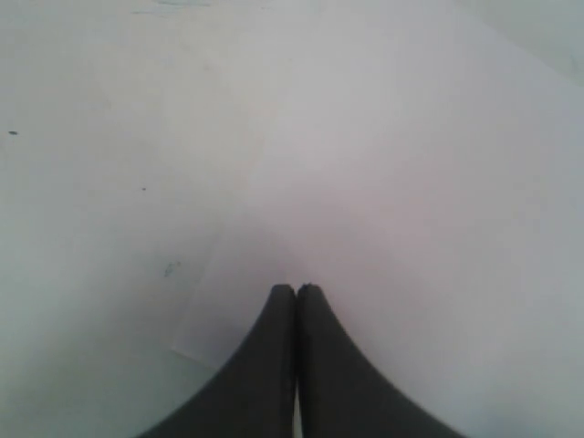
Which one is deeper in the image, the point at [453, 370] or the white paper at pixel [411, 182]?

white paper at pixel [411, 182]

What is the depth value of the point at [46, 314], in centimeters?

11.1

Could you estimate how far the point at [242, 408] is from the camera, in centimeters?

6.6

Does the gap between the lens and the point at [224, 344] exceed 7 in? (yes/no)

No

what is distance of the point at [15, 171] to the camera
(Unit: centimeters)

12.4

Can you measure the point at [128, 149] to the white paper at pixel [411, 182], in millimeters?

104

